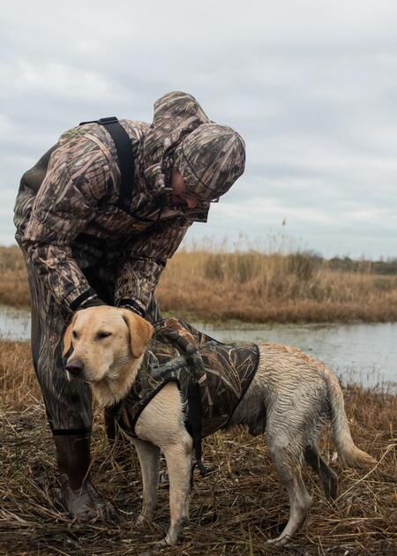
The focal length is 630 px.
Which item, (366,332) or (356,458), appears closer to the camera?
(356,458)

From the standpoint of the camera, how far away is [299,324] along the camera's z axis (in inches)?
547

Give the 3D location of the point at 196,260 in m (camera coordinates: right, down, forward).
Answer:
(-0.06, -0.46, 16.61)

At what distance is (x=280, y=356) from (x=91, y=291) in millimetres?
1136

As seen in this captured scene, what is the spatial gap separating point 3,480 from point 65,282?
4.99 ft

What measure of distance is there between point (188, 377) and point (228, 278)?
1243 cm

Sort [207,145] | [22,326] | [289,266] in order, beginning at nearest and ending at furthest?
[207,145] < [22,326] < [289,266]

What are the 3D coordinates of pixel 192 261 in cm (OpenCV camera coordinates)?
(-15, -43, 1666)

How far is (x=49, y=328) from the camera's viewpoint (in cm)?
382

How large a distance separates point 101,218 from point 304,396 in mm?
1536

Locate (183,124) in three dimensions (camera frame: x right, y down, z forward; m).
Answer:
(-0.09, -0.85, 3.47)

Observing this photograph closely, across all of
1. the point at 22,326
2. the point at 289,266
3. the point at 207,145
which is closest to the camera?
the point at 207,145

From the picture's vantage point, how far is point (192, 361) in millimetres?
3393

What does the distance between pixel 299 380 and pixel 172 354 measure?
0.72 m

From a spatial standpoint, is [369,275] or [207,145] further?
[369,275]

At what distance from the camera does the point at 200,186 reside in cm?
333

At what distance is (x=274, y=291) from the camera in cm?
1521

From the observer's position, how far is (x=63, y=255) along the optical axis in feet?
11.5

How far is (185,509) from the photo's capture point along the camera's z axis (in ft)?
11.2

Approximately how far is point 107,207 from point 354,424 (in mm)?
3062

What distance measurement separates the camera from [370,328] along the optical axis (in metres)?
14.1

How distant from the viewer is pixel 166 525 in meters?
3.62
